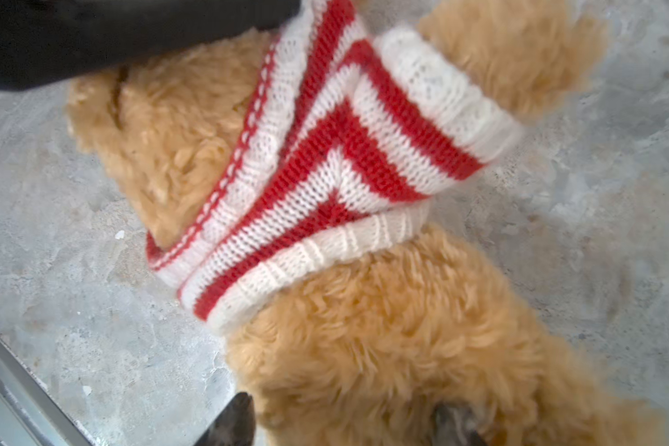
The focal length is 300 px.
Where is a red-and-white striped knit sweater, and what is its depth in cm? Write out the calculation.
Position in the image: (328, 157)
Edges: (178, 296), (419, 34)
Apparent size = sqrt((419 - 178)^2 + (296 - 34)^2) = 356 px
Real size ≈ 9.9 cm
Distance from the camera = focal length * real size / apparent size = 300 * 9.9 / 356 = 8.3 cm
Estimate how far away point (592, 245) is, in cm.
15.6
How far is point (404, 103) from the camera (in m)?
0.07
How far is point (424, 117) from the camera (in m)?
0.07
